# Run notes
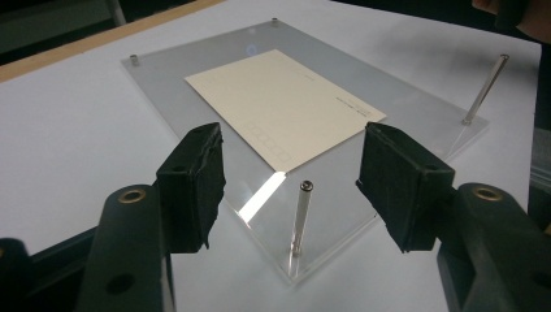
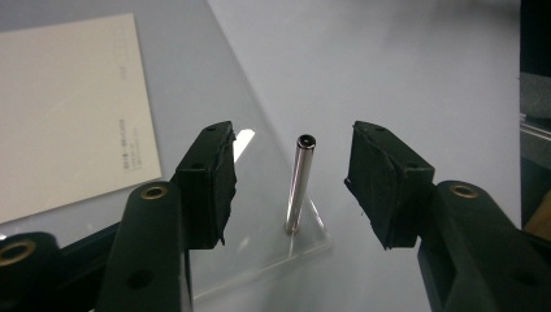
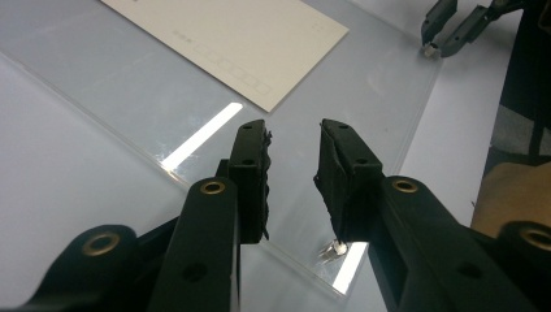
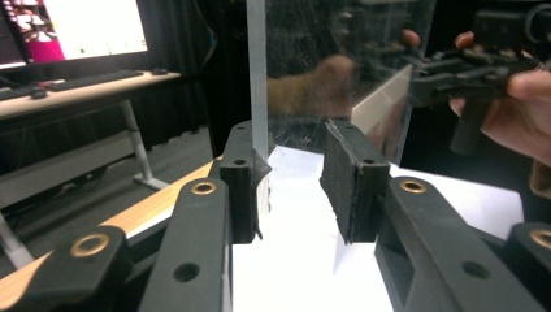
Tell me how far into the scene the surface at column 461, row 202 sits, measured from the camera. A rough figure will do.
approx. 47 cm
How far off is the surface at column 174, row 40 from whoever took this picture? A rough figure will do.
approx. 237 cm
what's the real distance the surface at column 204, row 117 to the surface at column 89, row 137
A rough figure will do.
approx. 131 cm
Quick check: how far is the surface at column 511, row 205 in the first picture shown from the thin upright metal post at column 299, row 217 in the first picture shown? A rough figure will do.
approx. 10 cm
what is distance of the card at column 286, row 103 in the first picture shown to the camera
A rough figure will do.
approx. 30 cm
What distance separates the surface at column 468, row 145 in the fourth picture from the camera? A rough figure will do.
approx. 31 cm
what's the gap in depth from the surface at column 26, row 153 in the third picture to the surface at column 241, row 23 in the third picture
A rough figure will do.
approx. 9 cm
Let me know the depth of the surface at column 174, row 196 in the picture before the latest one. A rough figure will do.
approx. 14 cm
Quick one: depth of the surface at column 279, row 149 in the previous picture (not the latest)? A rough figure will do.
approx. 17 cm
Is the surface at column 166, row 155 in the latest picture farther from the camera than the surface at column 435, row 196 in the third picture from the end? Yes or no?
yes
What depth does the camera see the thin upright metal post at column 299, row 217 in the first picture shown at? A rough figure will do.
approx. 15 cm
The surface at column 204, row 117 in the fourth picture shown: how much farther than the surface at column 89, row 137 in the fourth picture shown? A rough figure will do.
approx. 120 cm
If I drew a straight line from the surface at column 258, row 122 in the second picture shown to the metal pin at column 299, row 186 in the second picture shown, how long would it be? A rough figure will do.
approx. 9 cm
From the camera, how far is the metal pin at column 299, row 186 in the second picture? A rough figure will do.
approx. 10 cm
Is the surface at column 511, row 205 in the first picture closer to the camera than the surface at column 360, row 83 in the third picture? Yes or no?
yes
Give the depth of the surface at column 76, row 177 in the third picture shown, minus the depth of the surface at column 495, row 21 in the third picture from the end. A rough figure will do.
-14 cm
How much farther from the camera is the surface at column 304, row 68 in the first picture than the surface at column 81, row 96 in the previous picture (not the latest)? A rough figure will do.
20 cm
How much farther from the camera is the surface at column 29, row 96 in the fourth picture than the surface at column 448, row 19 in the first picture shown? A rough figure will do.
72 cm
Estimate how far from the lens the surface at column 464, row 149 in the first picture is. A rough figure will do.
approx. 25 cm
